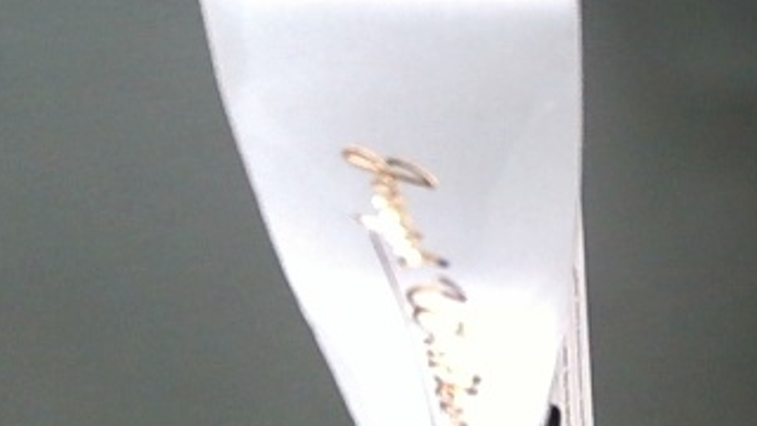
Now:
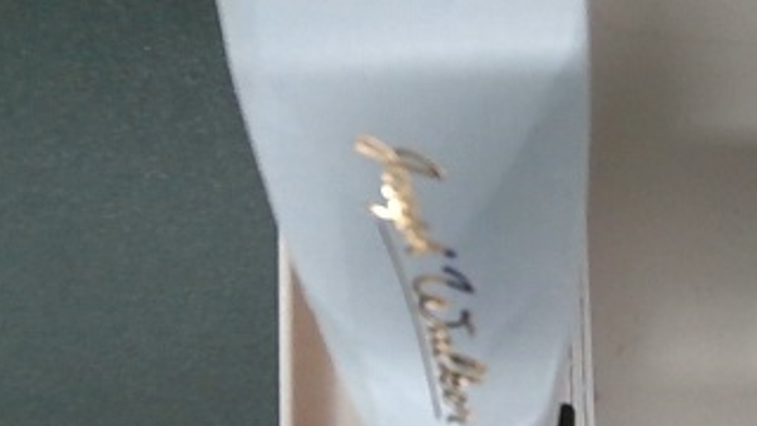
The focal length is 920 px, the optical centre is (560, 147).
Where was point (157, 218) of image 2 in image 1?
[755, 44]
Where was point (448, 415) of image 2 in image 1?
moved
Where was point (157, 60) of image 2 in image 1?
out of view
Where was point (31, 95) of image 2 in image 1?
out of view
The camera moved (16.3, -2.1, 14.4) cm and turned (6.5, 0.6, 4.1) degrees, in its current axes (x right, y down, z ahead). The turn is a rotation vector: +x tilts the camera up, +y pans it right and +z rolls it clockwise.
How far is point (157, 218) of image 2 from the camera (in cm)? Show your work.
Match in image 1: (755, 44)
Lens distortion: small
With the camera's turn undone = (755, 44) rotated by (-6.5, -0.6, -4.1) degrees = (740, 136)
Shift in x = 740 - 157 = 583 px
Pixels from centre = 740 - 560 = 180 px
Depth = (focal length * move right - pixels from centre * move ahead) / shift = (920 * 16.3 - 180 * 14.4) / 583 = (14996 - 2592) / 583 = 12404 / 583 = 21.3 cm
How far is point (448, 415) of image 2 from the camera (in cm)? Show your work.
Match in image 1: it moved, so can't triangulate
Depth by eye ≈ 10.1 cm
